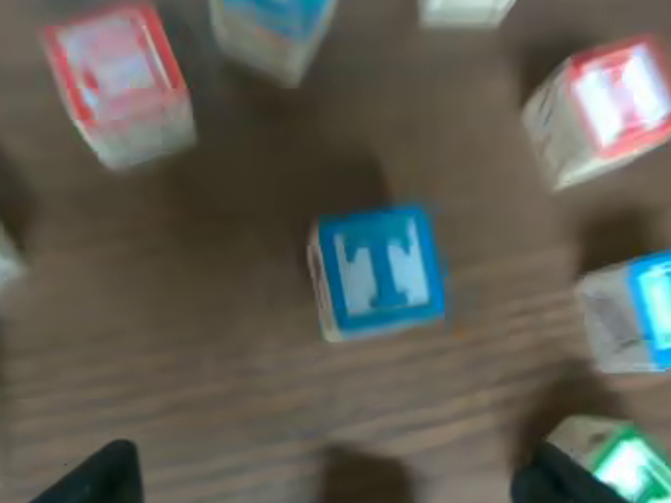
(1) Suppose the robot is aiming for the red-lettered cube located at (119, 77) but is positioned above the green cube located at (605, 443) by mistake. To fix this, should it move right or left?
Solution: left
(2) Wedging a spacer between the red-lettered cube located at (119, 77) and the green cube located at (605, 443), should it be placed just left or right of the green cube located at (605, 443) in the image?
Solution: left
